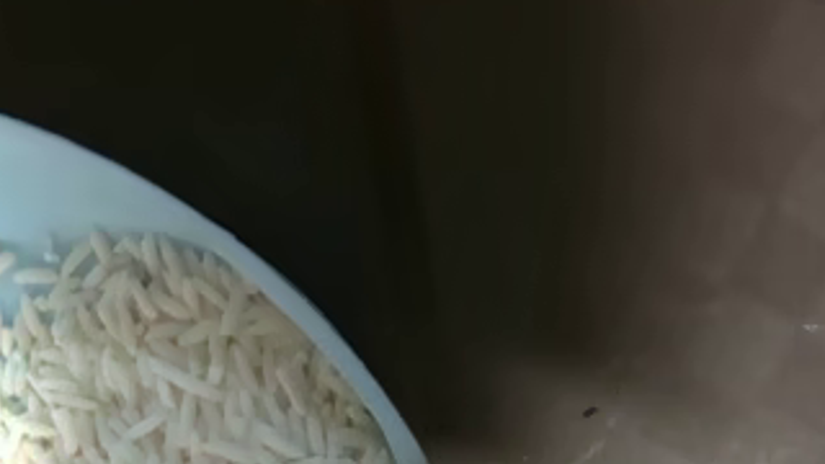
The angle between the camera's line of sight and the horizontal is 83°.
